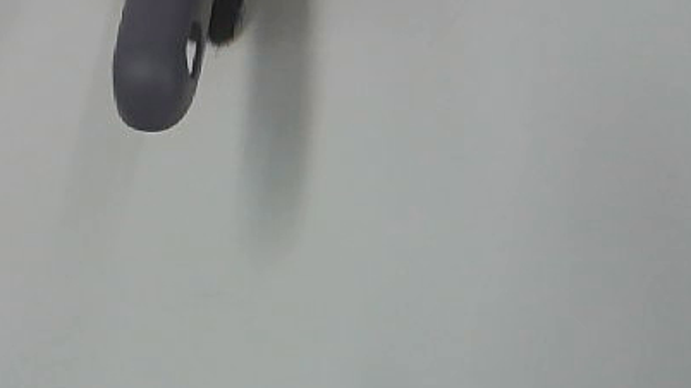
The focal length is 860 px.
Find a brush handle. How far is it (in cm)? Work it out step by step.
Position in the image: (165, 16)
Edges: (122, 13), (206, 28)
Span in pixels = sqrt((206 - 122)^2 + (28 - 13)^2) = 85 px
Physical span ≈ 3.0 cm
Distance = focal length * physical span / span in pixels = 860 * 3.0 / 85 = 30.4 cm
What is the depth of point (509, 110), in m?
0.434
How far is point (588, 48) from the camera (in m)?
0.445
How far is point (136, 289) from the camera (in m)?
0.406
